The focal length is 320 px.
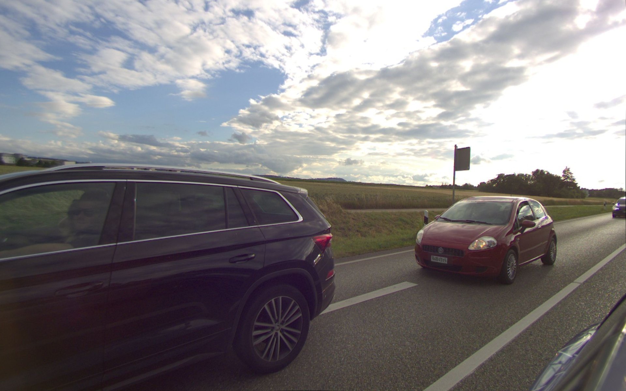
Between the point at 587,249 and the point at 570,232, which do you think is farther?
the point at 570,232

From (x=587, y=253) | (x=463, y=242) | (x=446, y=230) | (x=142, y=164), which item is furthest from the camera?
(x=587, y=253)

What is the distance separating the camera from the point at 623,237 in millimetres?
11464

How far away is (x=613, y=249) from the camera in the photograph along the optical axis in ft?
28.9

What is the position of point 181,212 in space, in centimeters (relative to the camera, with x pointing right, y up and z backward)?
(-99, -16, -253)

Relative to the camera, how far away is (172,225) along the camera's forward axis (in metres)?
2.53

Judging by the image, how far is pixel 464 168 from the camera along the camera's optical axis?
1463 cm

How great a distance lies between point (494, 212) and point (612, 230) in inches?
412

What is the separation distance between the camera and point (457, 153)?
1488cm

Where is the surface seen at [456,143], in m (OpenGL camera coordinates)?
(6.80, 2.14, -14.86)

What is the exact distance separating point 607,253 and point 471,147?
690cm

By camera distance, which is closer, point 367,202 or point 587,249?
point 587,249

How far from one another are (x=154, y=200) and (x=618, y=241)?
13.7m

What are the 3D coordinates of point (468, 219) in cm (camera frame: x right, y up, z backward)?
(299, -51, -605)

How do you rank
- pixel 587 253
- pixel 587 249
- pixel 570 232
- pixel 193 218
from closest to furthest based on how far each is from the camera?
pixel 193 218 → pixel 587 253 → pixel 587 249 → pixel 570 232

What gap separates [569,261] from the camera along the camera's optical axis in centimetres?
731

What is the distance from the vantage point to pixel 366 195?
2345 centimetres

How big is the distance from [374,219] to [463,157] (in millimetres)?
4892

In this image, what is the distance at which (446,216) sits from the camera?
22.0 feet

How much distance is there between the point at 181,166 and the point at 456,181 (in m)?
14.6

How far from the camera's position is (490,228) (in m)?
5.60

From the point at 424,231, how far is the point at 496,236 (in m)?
1.24

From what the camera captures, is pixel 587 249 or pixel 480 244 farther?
pixel 587 249
